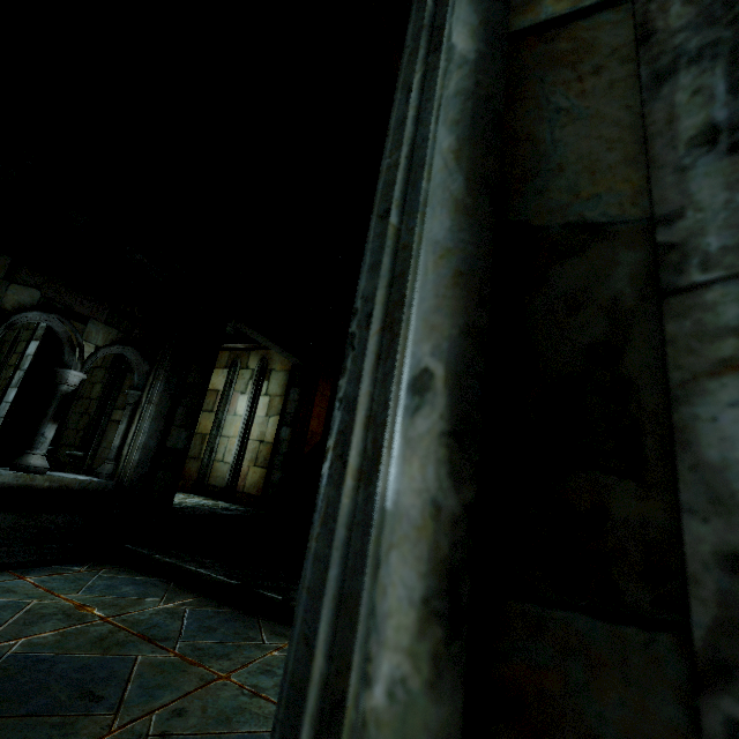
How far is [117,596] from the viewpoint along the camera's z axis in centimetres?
371

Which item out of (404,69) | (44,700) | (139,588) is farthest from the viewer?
(139,588)

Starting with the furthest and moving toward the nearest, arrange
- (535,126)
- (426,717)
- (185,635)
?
(185,635)
(535,126)
(426,717)

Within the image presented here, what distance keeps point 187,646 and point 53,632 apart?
99 centimetres

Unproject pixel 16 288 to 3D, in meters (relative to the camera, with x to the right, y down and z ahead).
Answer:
(-3.94, -0.91, 4.12)

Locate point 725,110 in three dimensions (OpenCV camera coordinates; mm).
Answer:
(265, -193, 275)

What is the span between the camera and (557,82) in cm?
38

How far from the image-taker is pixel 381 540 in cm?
27

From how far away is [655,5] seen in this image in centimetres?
35

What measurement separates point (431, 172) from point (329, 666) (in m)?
0.50

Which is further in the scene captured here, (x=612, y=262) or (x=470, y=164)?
(x=470, y=164)

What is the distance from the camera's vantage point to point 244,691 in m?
2.49

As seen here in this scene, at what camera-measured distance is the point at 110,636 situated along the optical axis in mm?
2902

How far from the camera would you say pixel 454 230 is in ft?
1.04

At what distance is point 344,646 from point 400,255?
406 mm

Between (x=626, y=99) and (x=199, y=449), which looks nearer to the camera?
(x=626, y=99)

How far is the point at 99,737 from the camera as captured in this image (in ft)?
6.20

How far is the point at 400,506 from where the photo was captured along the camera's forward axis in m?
0.26

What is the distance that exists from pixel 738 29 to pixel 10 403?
31.3 ft

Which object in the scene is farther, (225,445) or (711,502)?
(225,445)

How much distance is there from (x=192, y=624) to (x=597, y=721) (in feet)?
13.7

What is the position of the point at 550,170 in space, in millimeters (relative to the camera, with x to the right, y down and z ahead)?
(170, -187, 347)

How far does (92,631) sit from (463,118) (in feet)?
13.7
